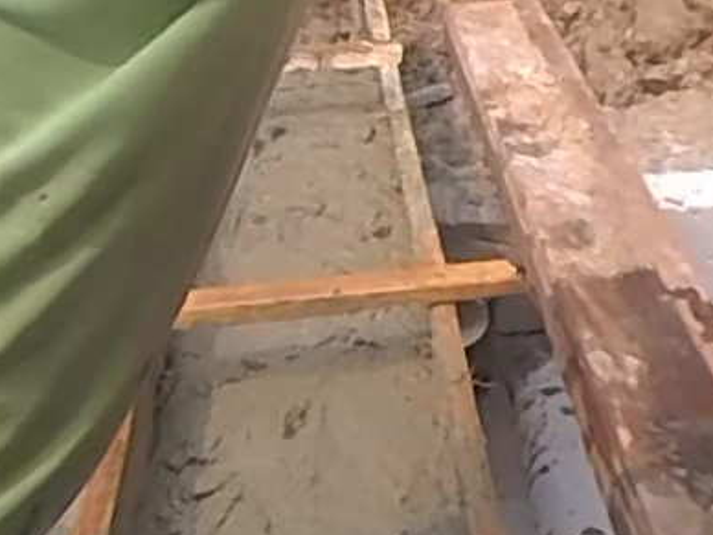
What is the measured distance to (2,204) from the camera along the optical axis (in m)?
0.279

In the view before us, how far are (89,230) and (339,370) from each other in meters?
0.519

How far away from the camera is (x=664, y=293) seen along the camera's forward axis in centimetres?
91.3

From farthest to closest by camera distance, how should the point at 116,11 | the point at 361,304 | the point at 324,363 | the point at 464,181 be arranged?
the point at 464,181, the point at 324,363, the point at 361,304, the point at 116,11

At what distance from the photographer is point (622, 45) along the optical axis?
143.0 centimetres

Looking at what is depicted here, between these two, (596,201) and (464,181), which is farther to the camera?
(464,181)

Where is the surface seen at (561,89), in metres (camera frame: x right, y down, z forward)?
(0.228, -0.198, 1.244)

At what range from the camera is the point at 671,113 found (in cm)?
132.7

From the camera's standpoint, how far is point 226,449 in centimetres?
71.7

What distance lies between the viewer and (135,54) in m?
0.265

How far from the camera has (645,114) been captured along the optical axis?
1.328 meters

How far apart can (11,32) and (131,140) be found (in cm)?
3.9

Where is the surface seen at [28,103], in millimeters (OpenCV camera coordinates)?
(-84, -42, 276)

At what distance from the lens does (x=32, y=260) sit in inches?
11.36

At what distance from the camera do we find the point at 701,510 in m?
0.711

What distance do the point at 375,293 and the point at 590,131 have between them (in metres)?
0.521

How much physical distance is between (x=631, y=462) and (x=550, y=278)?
0.762ft

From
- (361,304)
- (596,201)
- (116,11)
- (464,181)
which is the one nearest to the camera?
(116,11)

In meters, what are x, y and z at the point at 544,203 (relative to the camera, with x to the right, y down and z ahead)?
(0.175, -0.059, 1.035)

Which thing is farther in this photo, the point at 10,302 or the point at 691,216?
the point at 691,216

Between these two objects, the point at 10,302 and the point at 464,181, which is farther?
the point at 464,181

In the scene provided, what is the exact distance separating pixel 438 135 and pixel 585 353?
0.599 meters

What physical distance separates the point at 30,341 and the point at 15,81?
0.074m
